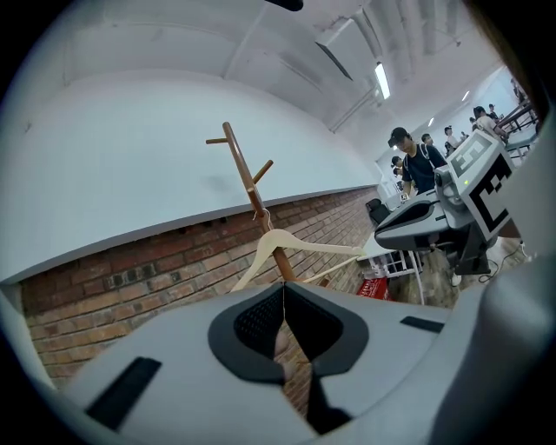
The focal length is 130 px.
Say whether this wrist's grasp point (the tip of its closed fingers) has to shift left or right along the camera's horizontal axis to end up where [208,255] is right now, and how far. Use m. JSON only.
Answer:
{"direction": "left", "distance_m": 0.309}

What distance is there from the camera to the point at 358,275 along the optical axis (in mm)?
1034

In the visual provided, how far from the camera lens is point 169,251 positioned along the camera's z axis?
1.418ft

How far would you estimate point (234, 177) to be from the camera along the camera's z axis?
56.5 cm

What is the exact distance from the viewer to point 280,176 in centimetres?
75.0

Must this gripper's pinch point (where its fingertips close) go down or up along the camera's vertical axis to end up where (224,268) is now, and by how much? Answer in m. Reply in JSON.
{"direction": "down", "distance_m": 0.154}

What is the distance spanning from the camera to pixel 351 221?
1367mm

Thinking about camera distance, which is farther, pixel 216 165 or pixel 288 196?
pixel 288 196

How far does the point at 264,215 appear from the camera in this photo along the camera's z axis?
1.170ft

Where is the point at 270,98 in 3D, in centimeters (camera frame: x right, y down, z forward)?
(-10.9, -159.2, 134.5)

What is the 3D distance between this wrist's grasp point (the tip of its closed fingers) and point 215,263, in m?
0.511

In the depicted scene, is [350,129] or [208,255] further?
[350,129]

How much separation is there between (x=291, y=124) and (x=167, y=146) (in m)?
1.246

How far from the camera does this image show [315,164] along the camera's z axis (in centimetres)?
109.9

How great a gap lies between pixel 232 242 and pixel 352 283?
99.7 centimetres

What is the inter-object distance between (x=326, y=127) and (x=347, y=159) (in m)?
0.912

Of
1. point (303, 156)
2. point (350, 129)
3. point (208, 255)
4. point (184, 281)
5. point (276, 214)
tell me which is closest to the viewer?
point (184, 281)

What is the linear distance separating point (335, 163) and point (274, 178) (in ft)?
3.620

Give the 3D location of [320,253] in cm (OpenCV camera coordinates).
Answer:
(28.8, 23.1, 88.3)

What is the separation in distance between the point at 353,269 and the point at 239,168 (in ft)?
3.840

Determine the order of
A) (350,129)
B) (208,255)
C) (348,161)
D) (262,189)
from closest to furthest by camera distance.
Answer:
(208,255)
(262,189)
(348,161)
(350,129)

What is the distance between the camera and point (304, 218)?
0.942 meters

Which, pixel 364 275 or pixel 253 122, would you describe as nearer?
pixel 253 122

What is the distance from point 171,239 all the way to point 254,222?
0.408m

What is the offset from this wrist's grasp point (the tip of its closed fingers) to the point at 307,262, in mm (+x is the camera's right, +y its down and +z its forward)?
(174, 208, 682)

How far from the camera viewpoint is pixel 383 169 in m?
3.509

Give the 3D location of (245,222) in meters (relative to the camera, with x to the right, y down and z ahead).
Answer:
(-0.176, 0.008, 0.675)
